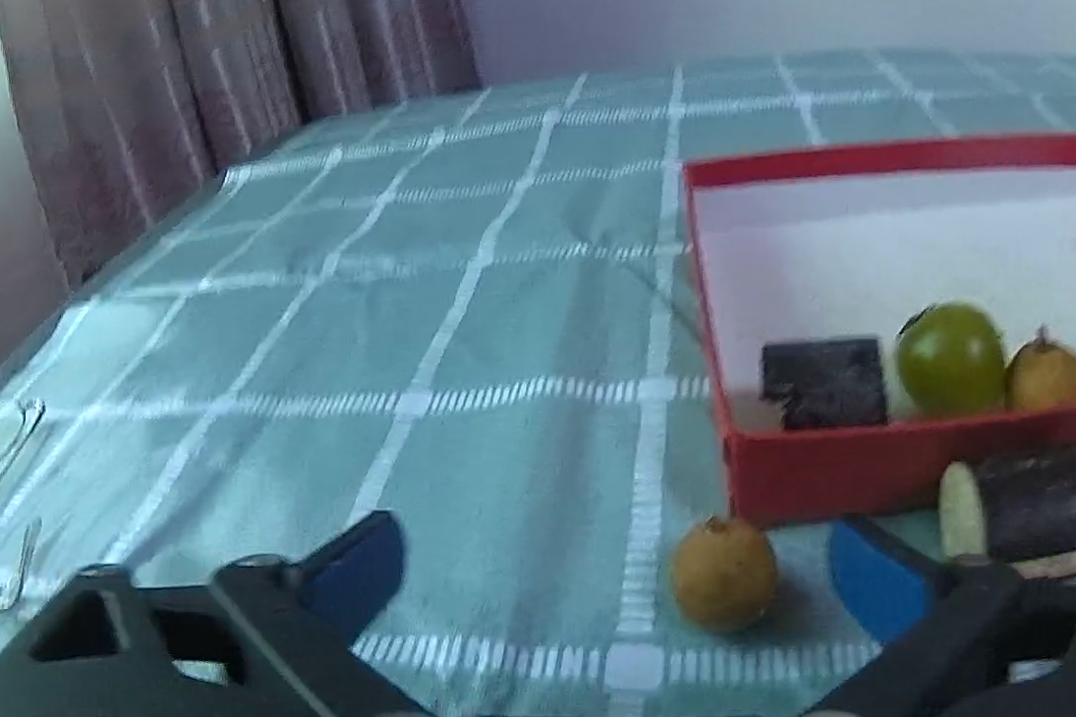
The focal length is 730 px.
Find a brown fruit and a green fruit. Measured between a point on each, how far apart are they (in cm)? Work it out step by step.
Brown fruit: at (723, 565), depth ≈ 15.1 cm
Green fruit: at (946, 348), depth ≈ 18.8 cm
Offset in the image plane ≈ 8.2 cm
Depth offset = 18.8 − 15.1 = 3.7 cm
Straight-line distance = √(offset in the image plane² + depth offset²) = √(8.2² + 3.7²) = 9.0 cm
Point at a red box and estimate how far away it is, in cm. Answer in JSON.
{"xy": [832, 242], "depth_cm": 30.0}
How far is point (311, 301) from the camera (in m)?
0.327
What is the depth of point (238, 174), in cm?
54.0
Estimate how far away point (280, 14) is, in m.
0.866
